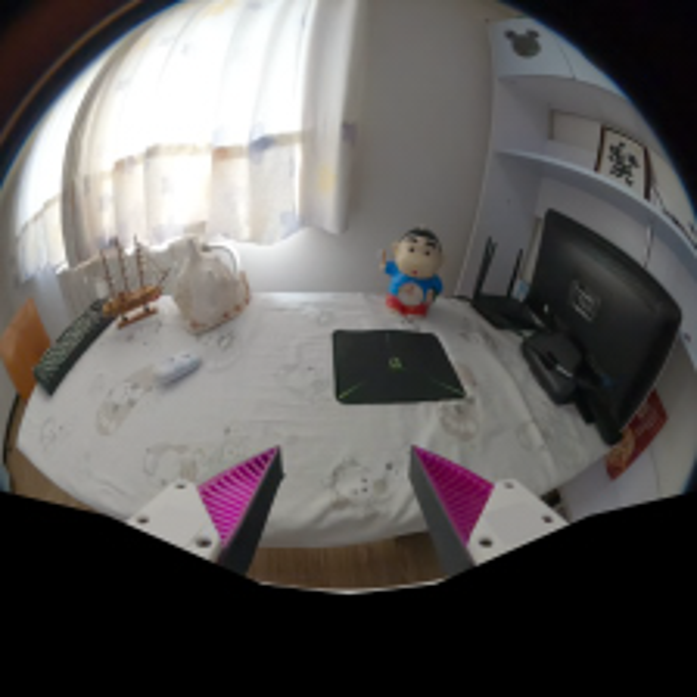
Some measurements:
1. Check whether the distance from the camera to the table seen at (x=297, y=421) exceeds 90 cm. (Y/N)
N.
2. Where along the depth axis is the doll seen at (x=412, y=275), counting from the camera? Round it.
60 cm.
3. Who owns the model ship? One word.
Unknown
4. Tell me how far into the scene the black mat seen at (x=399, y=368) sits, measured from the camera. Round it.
54 cm.
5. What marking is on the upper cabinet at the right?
A grey mouse-head shape with round ears
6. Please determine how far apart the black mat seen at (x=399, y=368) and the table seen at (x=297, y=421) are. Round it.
23 cm.
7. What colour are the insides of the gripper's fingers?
The insides of the gripper's fingers are bright pink.
